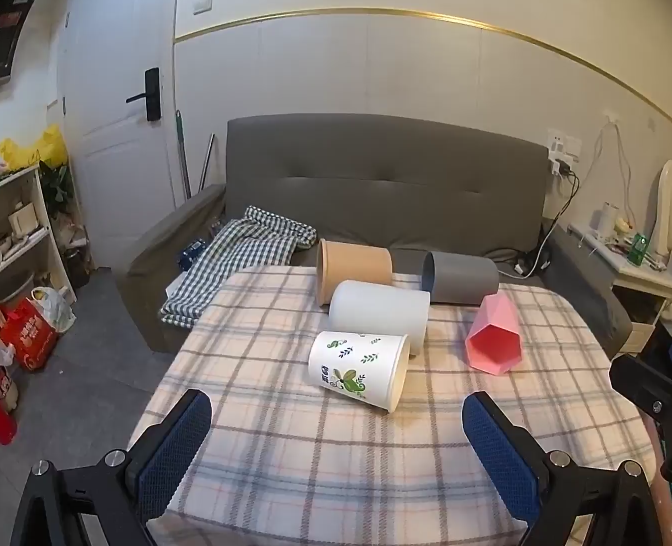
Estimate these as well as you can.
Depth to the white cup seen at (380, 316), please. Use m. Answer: 0.302 m
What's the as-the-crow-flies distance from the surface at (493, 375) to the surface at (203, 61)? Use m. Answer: 1.361 m
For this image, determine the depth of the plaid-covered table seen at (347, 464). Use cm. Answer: 21.6 cm
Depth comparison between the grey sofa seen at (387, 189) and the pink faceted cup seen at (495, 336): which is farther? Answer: the grey sofa
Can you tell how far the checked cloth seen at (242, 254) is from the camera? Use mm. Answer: 853 mm
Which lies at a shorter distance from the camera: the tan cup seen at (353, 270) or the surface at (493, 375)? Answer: the surface at (493, 375)
